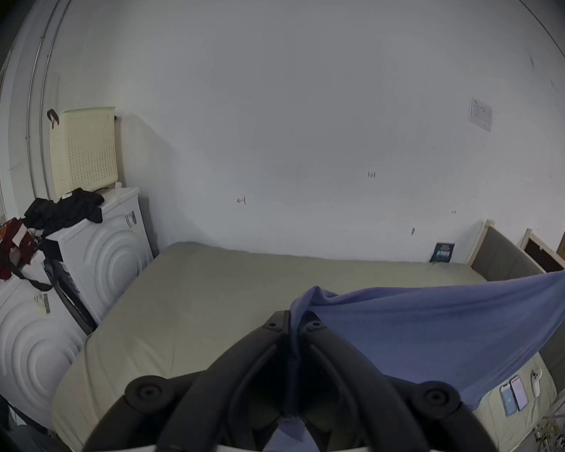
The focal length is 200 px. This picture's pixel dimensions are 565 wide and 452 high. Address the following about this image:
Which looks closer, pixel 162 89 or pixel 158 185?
pixel 162 89

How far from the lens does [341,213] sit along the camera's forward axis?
988mm

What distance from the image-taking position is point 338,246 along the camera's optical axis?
1064mm

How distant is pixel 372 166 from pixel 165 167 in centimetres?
108.3

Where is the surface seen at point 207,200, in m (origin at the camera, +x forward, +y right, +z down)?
(1.030, -0.404, -0.138)

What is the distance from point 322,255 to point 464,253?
1055mm

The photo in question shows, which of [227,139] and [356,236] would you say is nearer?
[227,139]

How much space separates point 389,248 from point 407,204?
0.893 feet

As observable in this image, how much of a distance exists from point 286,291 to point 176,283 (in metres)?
0.483

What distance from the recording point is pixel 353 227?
101.3 centimetres

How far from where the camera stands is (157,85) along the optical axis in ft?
2.523

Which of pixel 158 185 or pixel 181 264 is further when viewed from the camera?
pixel 158 185

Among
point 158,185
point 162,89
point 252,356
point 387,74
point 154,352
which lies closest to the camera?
point 252,356

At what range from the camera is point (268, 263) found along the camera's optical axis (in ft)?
3.221

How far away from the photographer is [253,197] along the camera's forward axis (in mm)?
997

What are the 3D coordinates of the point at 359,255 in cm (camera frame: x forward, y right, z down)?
(107.8, 43.3, 16.8)

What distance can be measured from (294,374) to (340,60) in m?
1.043

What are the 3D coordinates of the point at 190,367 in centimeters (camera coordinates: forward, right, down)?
(46.6, -28.5, 42.1)

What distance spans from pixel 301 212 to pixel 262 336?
93.6cm

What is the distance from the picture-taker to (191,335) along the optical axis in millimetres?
572

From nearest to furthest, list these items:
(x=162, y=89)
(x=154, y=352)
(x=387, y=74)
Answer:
(x=154, y=352) < (x=387, y=74) < (x=162, y=89)

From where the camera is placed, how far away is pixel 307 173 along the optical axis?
3.030ft

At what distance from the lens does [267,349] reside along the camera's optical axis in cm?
7.4
